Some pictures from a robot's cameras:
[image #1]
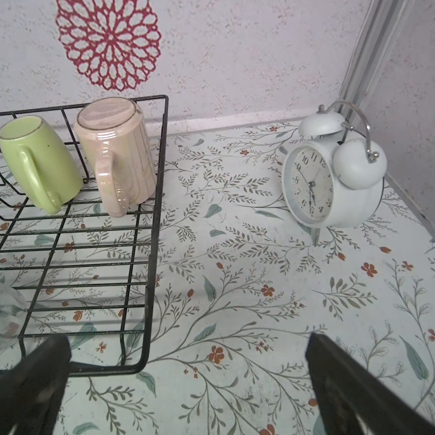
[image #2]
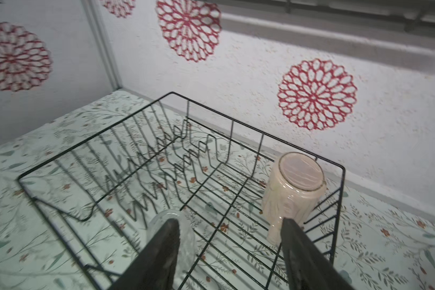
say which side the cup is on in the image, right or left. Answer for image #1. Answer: Left
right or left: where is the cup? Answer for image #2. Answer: Right
